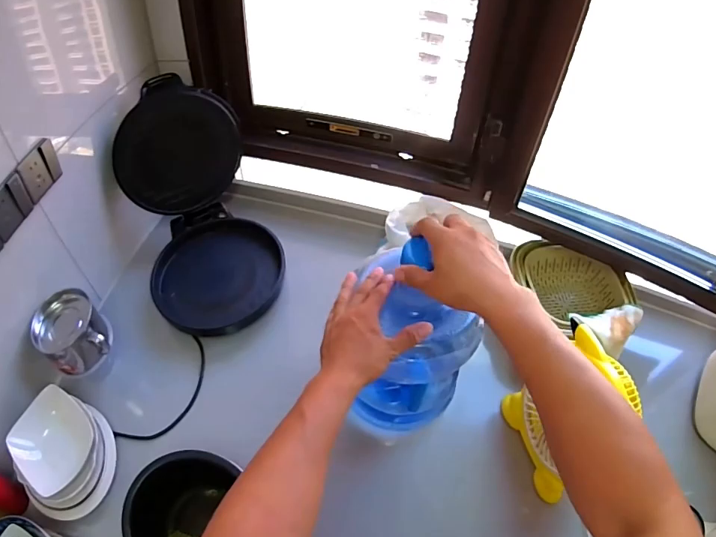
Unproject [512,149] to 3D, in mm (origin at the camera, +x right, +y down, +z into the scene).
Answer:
(264, -213, 754)

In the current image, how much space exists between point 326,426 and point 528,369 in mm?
196

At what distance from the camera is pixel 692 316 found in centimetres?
90.3

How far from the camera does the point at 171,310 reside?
876mm

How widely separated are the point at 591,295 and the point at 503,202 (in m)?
0.28

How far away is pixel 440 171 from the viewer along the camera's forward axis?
0.97m

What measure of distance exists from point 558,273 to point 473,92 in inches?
16.19

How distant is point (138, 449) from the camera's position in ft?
2.37

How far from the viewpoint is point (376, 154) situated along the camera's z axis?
0.99 m

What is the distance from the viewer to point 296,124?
1004 millimetres

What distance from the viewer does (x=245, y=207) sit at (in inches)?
45.61

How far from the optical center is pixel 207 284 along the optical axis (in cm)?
89.8

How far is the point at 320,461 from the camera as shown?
1.317 feet

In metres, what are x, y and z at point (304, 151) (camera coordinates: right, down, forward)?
(-0.122, -0.262, 1.006)

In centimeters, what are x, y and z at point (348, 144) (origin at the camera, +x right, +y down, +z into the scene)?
(-2.4, -27.3, 98.9)
